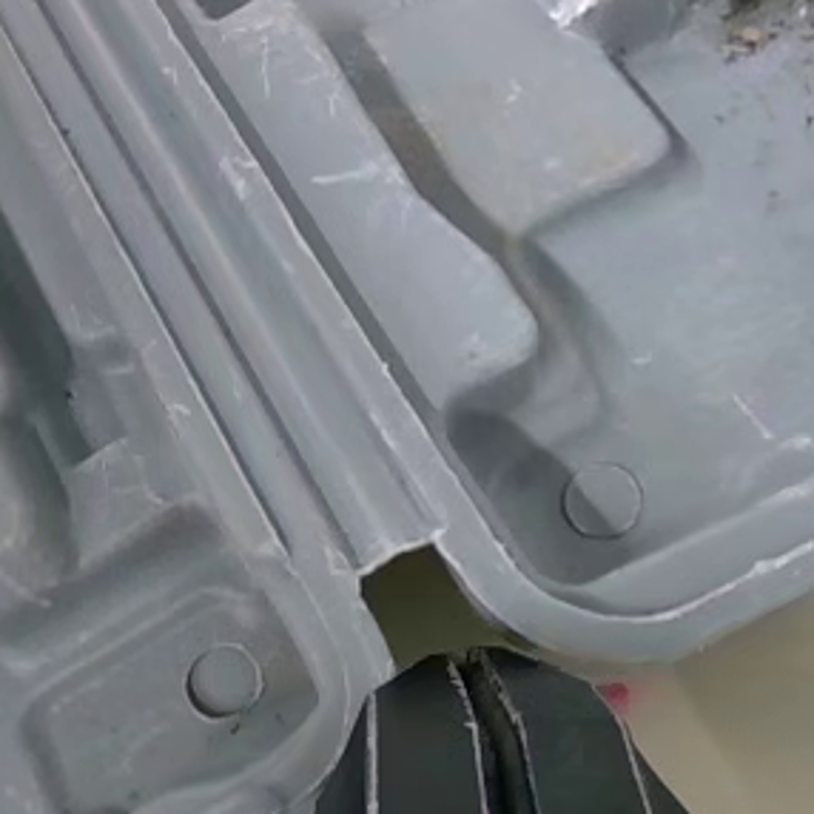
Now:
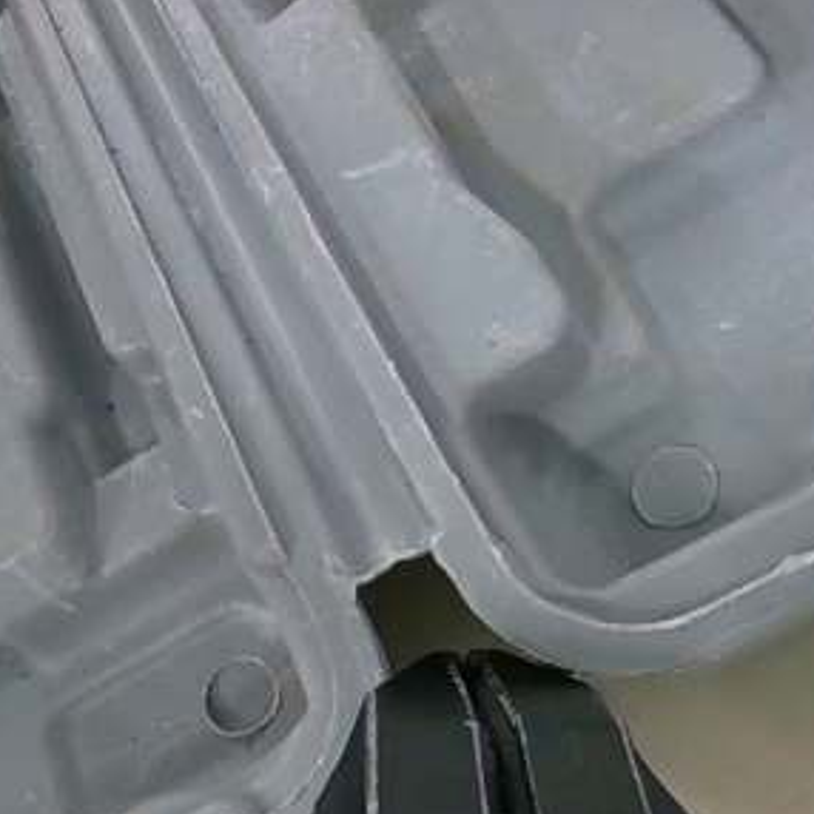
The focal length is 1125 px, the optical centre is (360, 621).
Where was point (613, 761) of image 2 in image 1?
on the gripper
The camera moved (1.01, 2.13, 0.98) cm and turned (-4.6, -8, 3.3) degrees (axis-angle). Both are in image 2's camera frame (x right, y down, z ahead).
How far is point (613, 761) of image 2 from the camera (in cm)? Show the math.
In image 1: it moves with the camera, so can't triangulate
Depth by eye ≈ 7.6 cm
